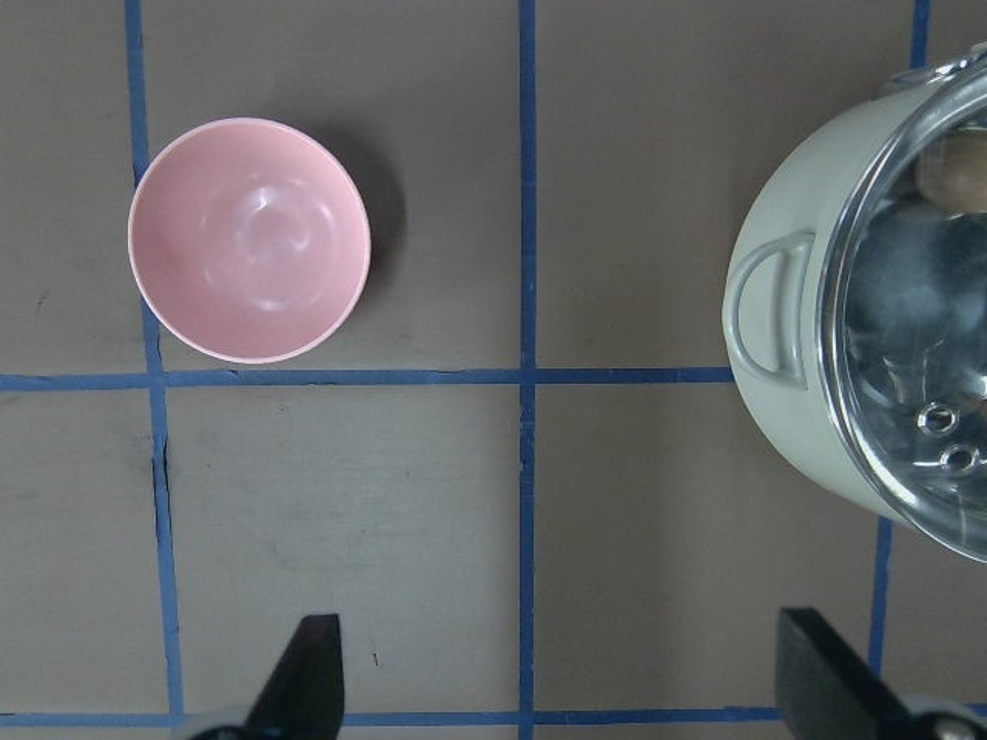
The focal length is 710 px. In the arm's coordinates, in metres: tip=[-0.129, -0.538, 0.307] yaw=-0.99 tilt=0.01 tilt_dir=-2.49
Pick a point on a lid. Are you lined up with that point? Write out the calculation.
Lid: pixel (902, 299)
Where the gripper would land: (516, 407)
Offset right in the image: about 0.226 m
Offset up in the image: about 0.068 m
Image right, in the arm's axes = (cos(yaw), sin(yaw)) = (cos(-0.99), sin(-0.99)) = (0.549, -0.836)
Image up, in the arm's axes = (-sin(yaw), cos(yaw)) = (0.836, 0.549)
Move = offset right * image right + offset up * image up = 0.226 * (0.549, -0.836) + 0.068 * (0.836, 0.549) = (0.181, -0.152) m
Goal = tip + move = (-0.129, -0.538) + (0.181, -0.152) = (0.052, -0.690) m
Length of the move = sqrt(0.181^2 + (-0.152)^2) = 0.236 m
Lined up (within 0.02 m)? 0.236 >= 0.02, so no
